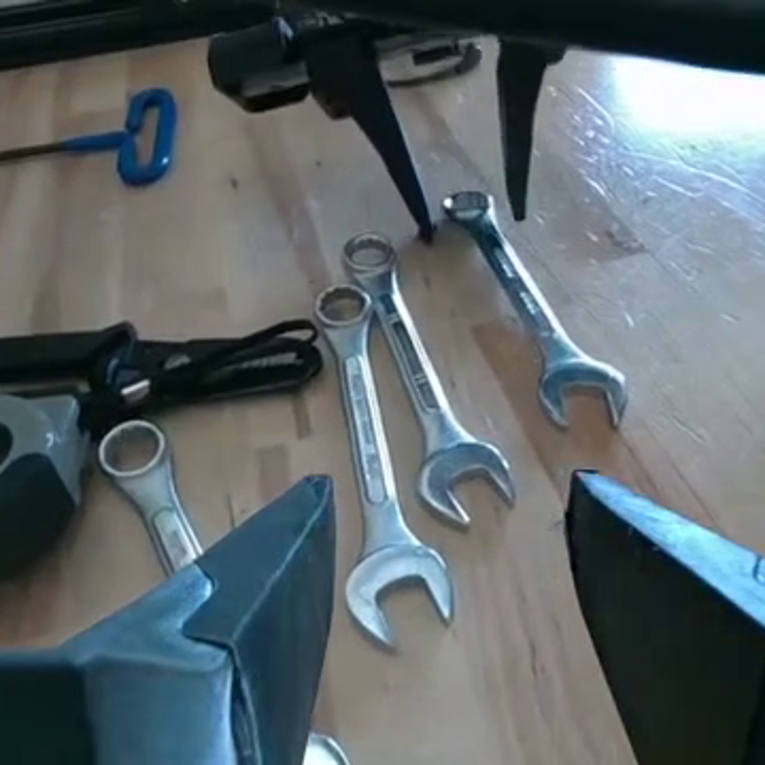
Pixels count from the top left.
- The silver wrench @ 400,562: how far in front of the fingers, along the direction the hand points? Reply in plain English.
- That'd be 67 millimetres.
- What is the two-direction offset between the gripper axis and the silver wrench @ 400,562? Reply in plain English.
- Shift 9 millimetres to the left and 58 millimetres down.
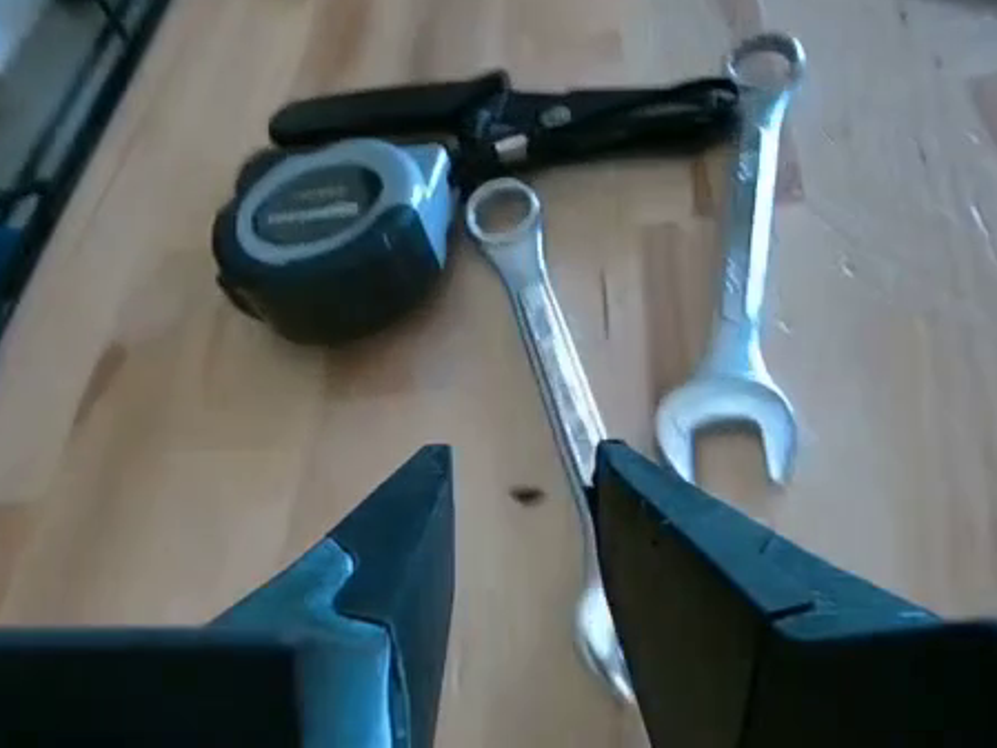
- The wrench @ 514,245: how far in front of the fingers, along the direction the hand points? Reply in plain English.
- That'd be 107 millimetres.
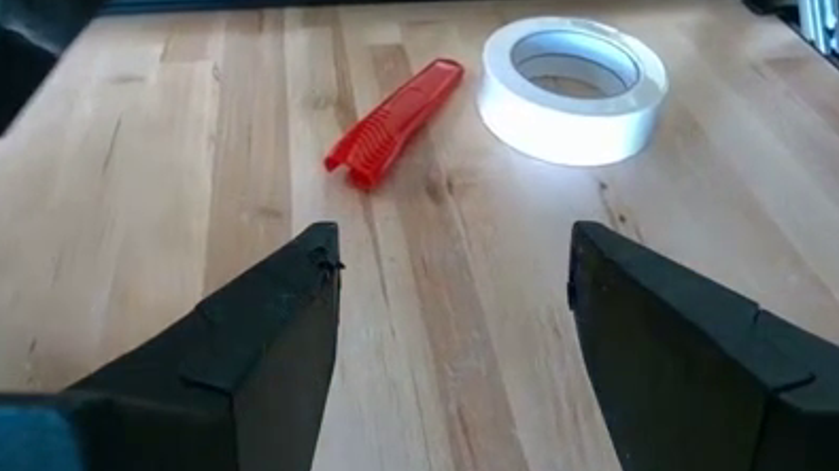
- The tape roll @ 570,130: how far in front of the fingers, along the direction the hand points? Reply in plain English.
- That'd be 280 millimetres.
